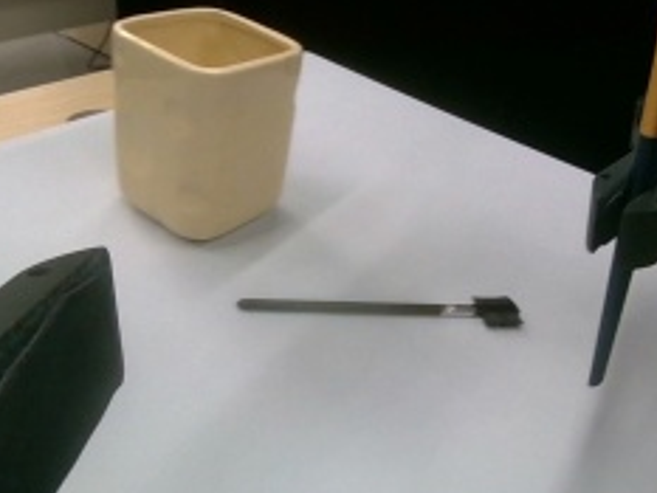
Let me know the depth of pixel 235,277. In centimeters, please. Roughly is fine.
About 34cm.

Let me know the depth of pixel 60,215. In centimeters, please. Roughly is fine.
About 36cm.

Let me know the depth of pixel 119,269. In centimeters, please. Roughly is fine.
About 33cm.

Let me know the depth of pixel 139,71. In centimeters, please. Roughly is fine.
About 31cm.

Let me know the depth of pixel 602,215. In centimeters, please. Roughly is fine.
About 18cm.

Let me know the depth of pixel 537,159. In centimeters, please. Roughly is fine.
About 54cm.

